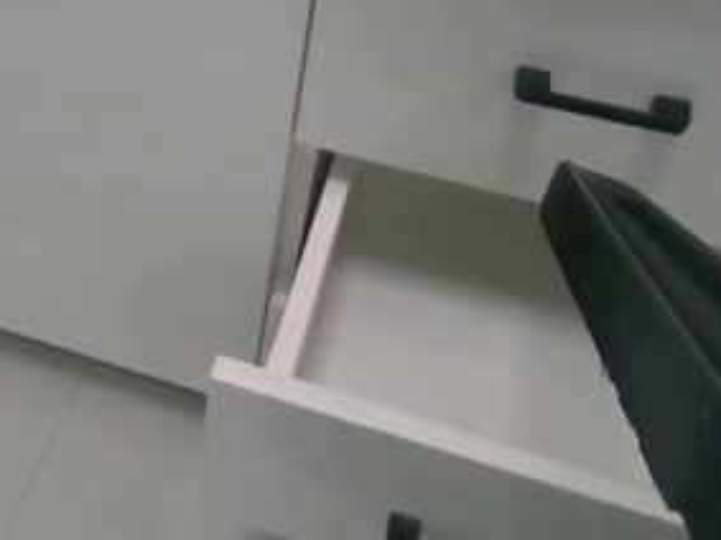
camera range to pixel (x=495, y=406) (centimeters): 74.3
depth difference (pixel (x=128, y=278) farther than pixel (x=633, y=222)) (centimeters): 70.2
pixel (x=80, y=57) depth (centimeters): 60.7
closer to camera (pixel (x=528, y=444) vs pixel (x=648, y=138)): pixel (x=648, y=138)
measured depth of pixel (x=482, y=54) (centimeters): 55.4
